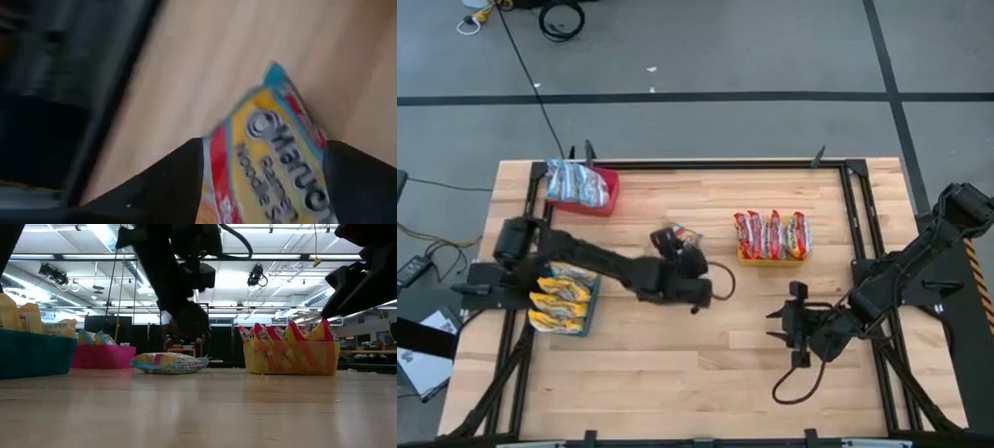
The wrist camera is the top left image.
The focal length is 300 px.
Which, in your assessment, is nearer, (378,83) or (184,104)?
(378,83)

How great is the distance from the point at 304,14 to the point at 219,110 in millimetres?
105

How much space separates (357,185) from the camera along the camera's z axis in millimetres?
76

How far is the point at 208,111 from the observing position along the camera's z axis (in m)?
0.271

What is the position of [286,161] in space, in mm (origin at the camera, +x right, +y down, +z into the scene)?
(50, 28, 167)

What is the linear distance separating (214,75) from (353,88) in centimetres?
12.9

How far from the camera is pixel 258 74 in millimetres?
239

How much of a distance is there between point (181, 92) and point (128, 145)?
9.3cm

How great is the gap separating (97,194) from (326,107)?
286 millimetres

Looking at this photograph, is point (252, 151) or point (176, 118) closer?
point (252, 151)

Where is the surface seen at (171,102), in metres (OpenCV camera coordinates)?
(-0.027, -0.010, 0.313)

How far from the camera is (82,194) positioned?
400 mm

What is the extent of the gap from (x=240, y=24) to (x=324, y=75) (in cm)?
10.4

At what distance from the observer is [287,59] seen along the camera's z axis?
0.729 ft

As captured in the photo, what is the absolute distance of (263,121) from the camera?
0.590 ft

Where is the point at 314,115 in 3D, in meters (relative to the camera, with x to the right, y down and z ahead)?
(0.079, 0.002, 0.196)

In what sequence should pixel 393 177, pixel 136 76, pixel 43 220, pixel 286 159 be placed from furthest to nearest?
pixel 136 76 → pixel 286 159 → pixel 393 177 → pixel 43 220

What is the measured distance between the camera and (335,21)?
0.658ft

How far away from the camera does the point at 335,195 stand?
9.0 cm

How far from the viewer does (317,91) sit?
7.80 inches

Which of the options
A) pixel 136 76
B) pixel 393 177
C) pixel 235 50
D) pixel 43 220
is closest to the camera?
pixel 43 220

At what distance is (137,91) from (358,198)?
0.315 meters
